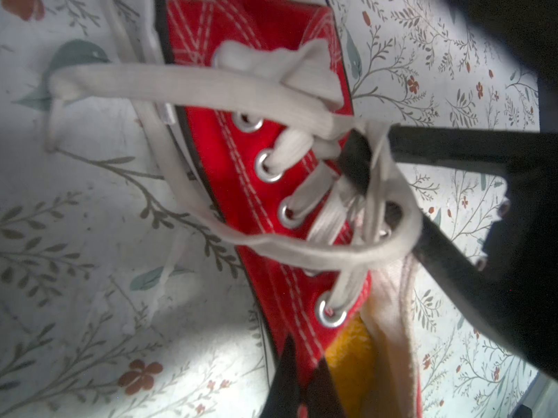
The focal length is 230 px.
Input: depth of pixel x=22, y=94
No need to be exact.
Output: 9 cm.
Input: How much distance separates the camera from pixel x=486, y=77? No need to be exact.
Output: 25 cm.
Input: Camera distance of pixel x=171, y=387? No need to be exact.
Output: 11 cm.
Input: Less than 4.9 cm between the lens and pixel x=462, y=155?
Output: No.
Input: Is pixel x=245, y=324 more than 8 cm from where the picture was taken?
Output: Yes.
